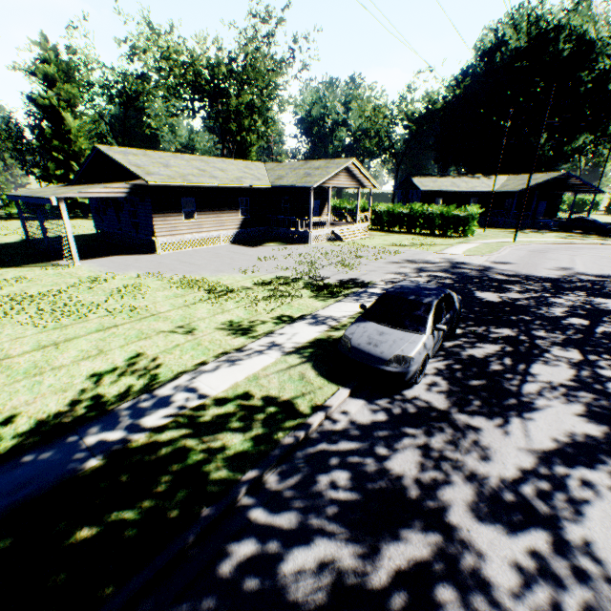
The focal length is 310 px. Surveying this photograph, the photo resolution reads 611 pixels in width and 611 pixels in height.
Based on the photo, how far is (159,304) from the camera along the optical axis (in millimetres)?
11586

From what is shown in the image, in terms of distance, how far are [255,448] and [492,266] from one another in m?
18.3

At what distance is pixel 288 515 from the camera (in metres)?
4.12

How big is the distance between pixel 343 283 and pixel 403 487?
10.7 m

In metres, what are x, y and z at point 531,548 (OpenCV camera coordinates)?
(2.78, 3.00, 3.77)

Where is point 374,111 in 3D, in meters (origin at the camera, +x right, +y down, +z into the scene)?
(12.05, -33.82, 53.19)

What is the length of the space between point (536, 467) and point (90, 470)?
273 inches

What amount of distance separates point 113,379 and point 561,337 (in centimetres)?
1248

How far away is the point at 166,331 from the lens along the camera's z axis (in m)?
9.34

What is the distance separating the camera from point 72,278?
579 inches

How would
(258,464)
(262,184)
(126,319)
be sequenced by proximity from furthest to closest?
(262,184) → (126,319) → (258,464)

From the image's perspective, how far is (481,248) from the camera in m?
23.7

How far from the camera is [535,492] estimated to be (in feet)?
14.7

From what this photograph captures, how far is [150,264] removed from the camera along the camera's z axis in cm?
1750

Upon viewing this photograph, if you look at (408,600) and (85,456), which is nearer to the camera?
(408,600)

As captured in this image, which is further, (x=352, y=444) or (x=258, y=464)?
(x=352, y=444)

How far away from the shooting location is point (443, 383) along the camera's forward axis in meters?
7.03

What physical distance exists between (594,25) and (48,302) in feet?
245

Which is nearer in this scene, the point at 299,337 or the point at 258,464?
the point at 258,464

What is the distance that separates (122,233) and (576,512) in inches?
1038

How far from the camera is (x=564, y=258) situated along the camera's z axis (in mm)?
21094

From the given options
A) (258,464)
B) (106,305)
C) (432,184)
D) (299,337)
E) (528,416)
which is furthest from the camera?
(432,184)

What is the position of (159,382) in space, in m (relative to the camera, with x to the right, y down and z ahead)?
(-3.20, 1.69, 6.72)
